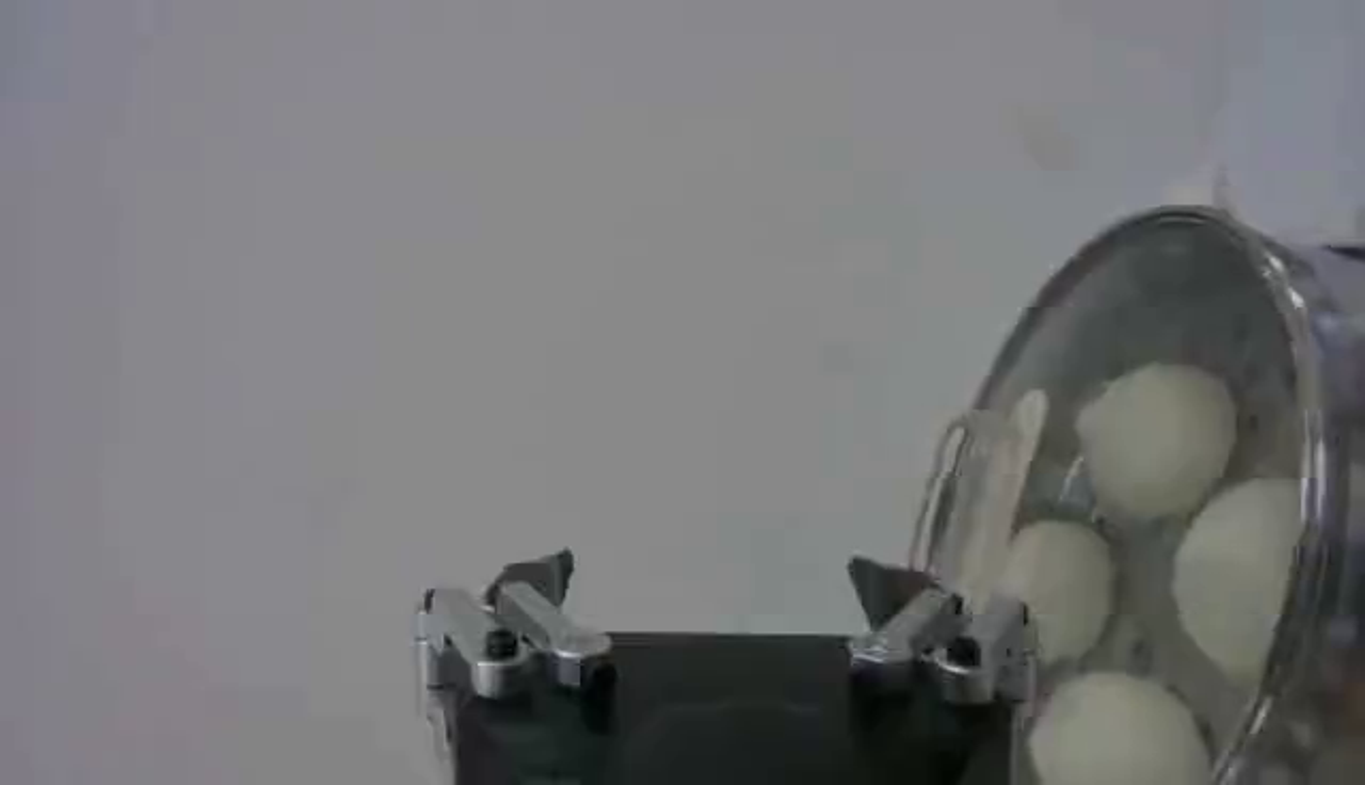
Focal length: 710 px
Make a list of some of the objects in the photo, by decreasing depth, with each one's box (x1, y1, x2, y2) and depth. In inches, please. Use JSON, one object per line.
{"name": "white steamed bun", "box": [1000, 520, 1113, 661], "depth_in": 14.8}
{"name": "clear glass lid", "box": [924, 215, 1301, 785], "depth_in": 13.8}
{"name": "white steamed bun", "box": [1075, 363, 1237, 520], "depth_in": 13.2}
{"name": "white steamed bun", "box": [1173, 478, 1301, 678], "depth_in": 9.9}

